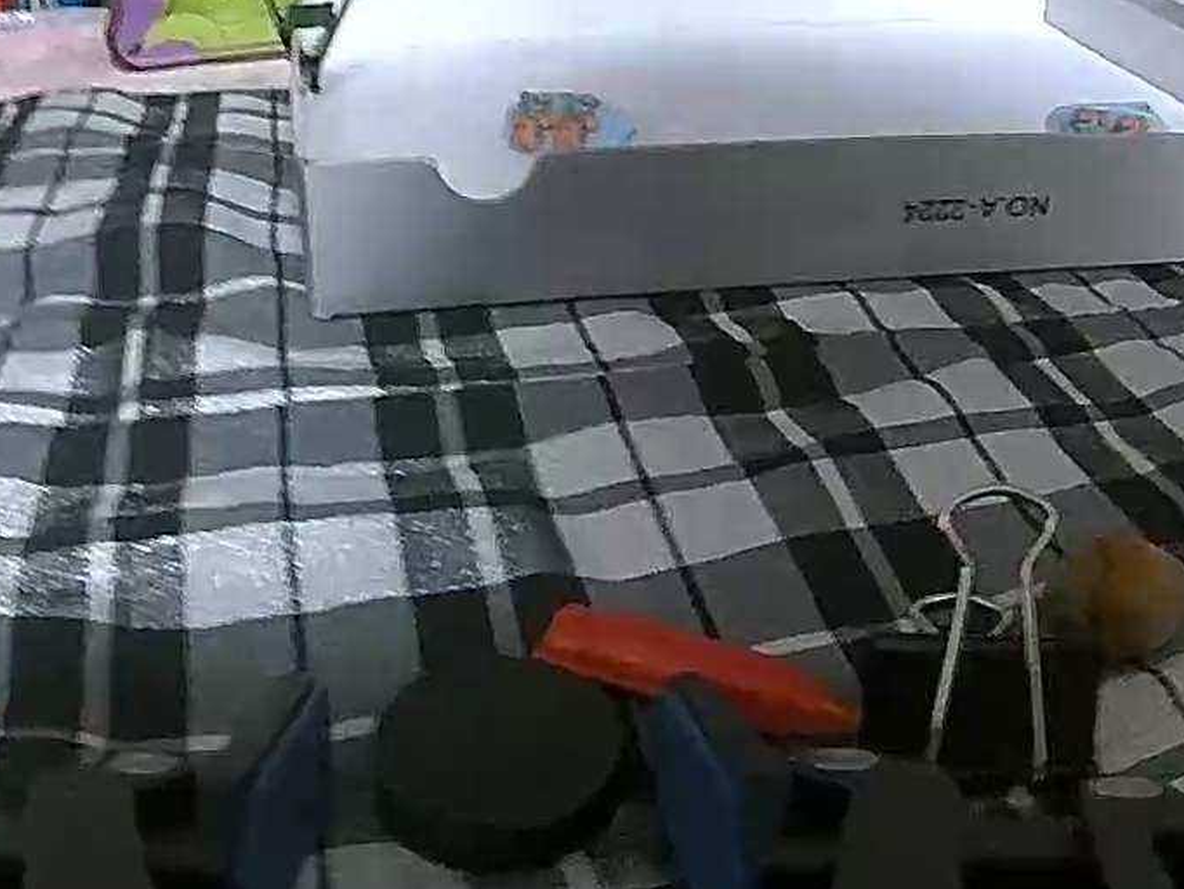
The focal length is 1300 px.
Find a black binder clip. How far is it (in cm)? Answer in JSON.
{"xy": [986, 672], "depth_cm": 16.5}
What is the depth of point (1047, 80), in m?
0.414
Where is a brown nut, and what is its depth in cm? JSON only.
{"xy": [1124, 599], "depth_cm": 17.1}
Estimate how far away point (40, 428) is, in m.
0.232
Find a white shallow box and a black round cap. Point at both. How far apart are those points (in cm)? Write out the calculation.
White shallow box: pixel (856, 200), depth ≈ 26.9 cm
Black round cap: pixel (502, 768), depth ≈ 15.4 cm
Offset in the image plane ≈ 11.6 cm
Depth offset = 26.9 − 15.4 = 11.5 cm
Total distance = √(offset in the image plane² + depth offset²) = √(11.6² + 11.5²) = 16.3 cm
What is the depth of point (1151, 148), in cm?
27.3
